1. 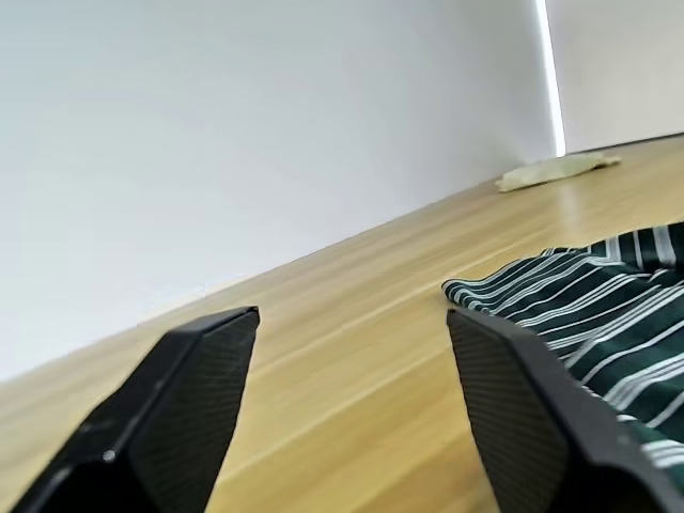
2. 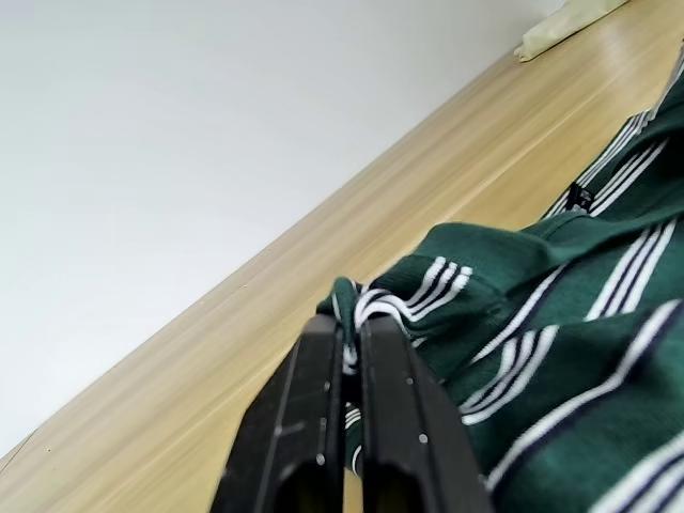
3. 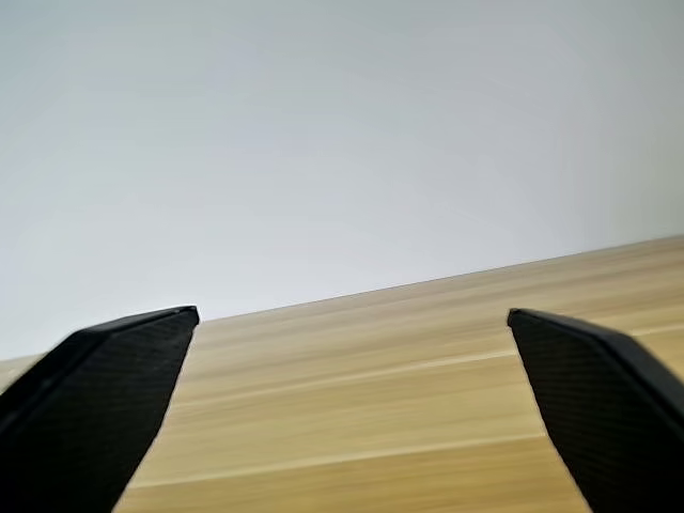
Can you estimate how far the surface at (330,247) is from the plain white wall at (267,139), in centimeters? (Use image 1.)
24.9
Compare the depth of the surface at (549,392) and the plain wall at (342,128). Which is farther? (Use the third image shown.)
plain wall at (342,128)
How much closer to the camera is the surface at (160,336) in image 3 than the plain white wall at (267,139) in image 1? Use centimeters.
54.7
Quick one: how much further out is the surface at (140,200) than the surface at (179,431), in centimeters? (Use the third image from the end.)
49.7
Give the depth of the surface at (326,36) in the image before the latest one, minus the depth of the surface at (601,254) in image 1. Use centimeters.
27.2
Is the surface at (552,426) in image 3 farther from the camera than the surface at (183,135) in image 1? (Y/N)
N
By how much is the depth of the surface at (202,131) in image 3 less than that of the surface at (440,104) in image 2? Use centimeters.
11.3
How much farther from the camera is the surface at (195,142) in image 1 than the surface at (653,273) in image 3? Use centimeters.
14.7
